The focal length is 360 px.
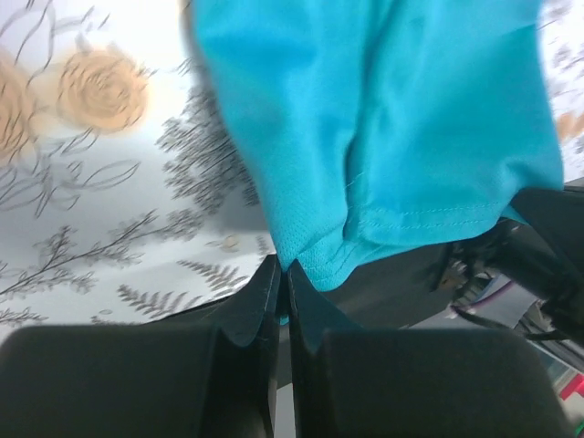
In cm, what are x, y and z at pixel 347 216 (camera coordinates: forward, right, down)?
(17.2, 3.0, -0.3)

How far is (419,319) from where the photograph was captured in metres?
0.373

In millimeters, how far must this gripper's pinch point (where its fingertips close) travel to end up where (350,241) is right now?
41

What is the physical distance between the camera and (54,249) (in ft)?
0.460

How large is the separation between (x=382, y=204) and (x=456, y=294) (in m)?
0.263

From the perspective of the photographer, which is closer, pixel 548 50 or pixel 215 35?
pixel 215 35

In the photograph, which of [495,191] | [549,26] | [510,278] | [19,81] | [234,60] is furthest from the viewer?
[510,278]

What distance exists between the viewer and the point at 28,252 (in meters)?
0.136

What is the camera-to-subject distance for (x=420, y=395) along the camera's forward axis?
0.029 meters

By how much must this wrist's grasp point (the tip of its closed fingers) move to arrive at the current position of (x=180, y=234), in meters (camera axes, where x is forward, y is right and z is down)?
(0.018, -0.047, -0.013)

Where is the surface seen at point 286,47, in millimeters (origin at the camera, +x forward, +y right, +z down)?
(141, 1, -69)

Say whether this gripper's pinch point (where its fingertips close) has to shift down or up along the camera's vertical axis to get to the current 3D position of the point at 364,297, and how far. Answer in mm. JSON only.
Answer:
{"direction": "down", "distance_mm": 42}

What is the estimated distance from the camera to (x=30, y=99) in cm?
11.2

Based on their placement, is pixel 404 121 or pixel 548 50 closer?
pixel 404 121

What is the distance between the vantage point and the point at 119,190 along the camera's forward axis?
0.465 ft

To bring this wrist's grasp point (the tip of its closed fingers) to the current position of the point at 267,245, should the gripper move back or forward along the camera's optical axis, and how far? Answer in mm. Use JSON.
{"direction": "forward", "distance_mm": 51}

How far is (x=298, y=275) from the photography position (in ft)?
0.397

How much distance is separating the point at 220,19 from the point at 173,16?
0.016 metres

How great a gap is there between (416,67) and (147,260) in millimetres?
164

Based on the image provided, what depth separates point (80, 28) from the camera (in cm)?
11.0

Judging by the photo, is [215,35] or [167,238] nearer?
[215,35]

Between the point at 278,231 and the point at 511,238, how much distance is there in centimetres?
30.8

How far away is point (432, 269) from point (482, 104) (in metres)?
0.171

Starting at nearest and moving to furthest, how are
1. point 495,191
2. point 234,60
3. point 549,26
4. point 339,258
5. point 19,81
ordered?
point 19,81
point 234,60
point 339,258
point 495,191
point 549,26

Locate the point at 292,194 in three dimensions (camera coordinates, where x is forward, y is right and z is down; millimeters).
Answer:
(135, 3, -10)

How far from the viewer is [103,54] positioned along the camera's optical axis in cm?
11.6

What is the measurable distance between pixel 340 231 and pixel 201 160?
0.224 feet
